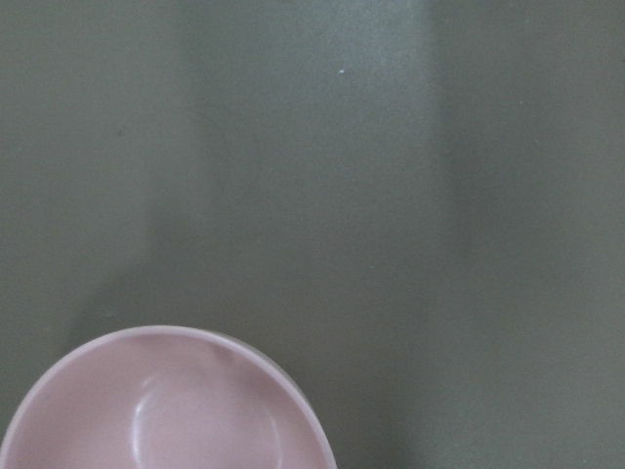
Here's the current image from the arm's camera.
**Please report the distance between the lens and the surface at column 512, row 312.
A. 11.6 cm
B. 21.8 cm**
B.

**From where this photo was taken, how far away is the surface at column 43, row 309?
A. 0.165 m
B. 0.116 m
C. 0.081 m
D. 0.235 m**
D.

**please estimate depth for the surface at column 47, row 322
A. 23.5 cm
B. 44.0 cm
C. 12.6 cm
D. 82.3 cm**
A.

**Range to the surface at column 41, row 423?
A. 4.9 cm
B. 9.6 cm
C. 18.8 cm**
C.

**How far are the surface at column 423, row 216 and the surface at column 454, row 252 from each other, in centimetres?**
2.3 cm

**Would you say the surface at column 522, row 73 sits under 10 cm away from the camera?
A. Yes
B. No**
B.

